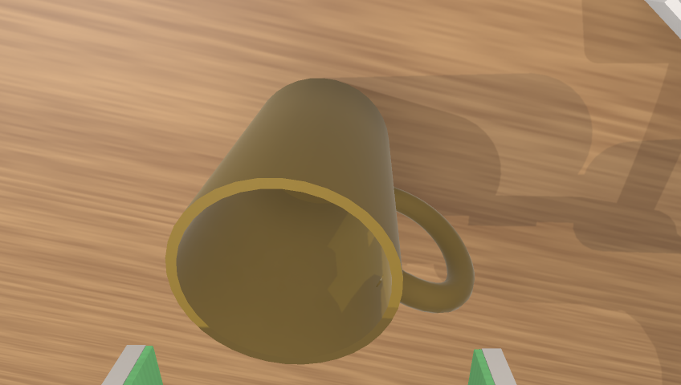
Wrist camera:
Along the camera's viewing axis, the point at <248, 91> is 0.193 m out.
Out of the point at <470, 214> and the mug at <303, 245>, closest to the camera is the mug at <303, 245>.
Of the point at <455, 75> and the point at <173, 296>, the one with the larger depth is the point at <173, 296>.
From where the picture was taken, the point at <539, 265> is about 0.229 m away.
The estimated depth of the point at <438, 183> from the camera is 0.209 m.
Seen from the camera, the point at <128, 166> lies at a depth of 0.216 m.
